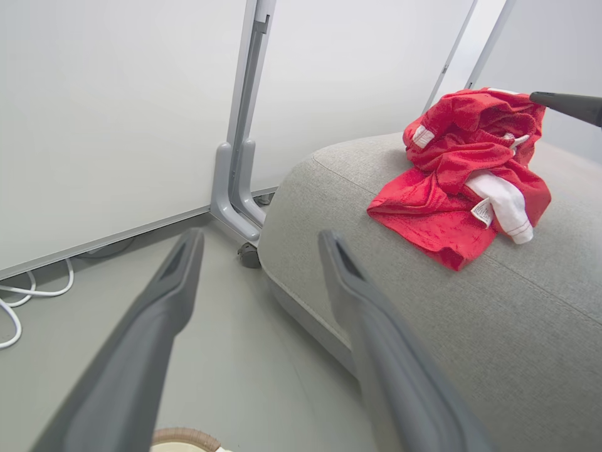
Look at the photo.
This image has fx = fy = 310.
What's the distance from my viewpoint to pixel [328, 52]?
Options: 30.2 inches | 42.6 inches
30.2 inches
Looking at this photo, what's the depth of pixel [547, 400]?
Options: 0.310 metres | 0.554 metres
0.310 metres
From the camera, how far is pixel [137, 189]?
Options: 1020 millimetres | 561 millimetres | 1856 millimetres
561 millimetres
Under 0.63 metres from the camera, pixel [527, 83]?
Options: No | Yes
No
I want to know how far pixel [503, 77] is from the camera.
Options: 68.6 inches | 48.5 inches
48.5 inches
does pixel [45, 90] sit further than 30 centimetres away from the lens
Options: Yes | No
Yes
